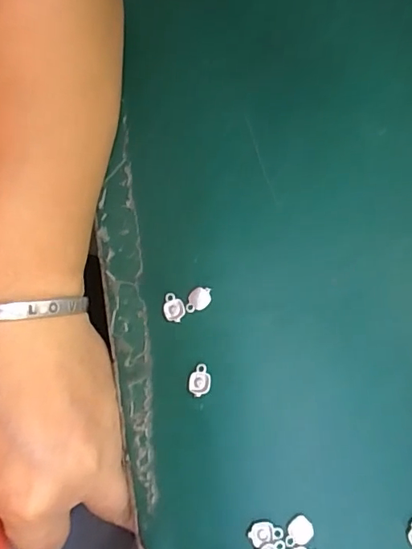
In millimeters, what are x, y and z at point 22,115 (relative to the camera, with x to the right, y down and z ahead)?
(-77, -68, 199)

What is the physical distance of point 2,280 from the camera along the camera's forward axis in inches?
7.65

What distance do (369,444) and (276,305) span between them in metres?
0.073

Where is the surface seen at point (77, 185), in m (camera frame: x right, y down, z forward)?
(-0.057, -0.041, 0.213)

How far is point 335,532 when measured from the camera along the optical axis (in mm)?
208

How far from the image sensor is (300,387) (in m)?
0.221

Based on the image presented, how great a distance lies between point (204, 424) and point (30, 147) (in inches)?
5.66

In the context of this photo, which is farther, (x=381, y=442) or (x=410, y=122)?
(x=410, y=122)

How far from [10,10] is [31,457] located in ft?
0.591

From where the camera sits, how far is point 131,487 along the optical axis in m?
0.221

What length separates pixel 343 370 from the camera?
22.0cm

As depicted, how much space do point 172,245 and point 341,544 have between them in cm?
15.2

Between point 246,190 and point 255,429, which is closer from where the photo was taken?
point 255,429

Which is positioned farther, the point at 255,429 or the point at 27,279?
the point at 255,429

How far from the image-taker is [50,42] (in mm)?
200

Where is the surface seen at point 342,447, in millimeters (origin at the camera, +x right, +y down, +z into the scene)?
(61, 76, 214)

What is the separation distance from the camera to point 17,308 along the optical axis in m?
0.195

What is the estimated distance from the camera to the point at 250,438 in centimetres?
21.9

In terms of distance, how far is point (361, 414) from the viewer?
216mm

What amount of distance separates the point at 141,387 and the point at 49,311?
0.186 feet
